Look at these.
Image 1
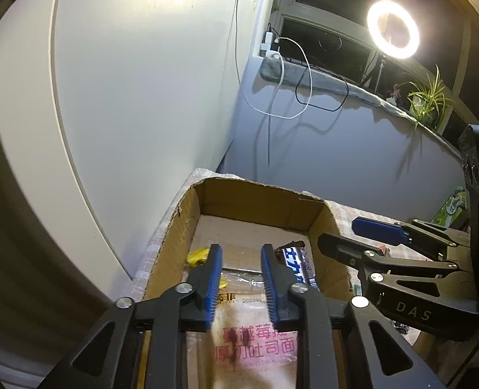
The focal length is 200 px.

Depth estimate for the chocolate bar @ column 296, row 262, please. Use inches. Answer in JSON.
{"estimate_in": 7.9}
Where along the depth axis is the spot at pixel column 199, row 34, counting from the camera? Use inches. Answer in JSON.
{"estimate_in": 7.6}
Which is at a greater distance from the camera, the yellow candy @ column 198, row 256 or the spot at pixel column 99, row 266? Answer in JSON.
{"estimate": "yellow candy @ column 198, row 256"}
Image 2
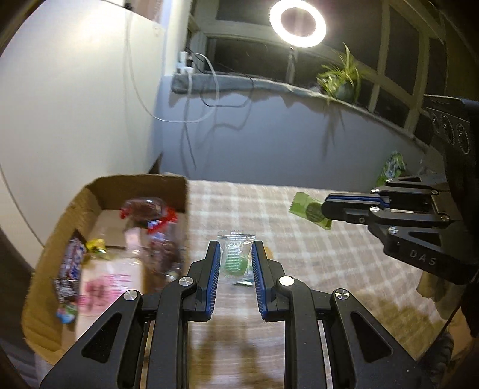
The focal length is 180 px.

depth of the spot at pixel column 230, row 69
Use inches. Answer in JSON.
{"estimate_in": 44.6}
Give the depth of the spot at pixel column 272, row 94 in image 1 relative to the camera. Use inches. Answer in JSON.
{"estimate_in": 23.5}
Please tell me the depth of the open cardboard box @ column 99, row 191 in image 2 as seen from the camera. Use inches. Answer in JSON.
{"estimate_in": 9.1}
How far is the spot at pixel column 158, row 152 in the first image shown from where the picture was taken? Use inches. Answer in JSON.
{"estimate_in": 8.3}
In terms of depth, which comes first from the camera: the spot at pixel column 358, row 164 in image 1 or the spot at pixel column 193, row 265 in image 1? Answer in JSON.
{"estimate": "spot at pixel column 193, row 265 in image 1"}
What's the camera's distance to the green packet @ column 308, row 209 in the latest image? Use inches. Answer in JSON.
{"estimate_in": 6.4}
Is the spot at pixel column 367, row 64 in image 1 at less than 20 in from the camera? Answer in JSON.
{"estimate": false}
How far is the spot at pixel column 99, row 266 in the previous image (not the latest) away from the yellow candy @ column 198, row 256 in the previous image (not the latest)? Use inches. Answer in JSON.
{"estimate_in": 4.3}
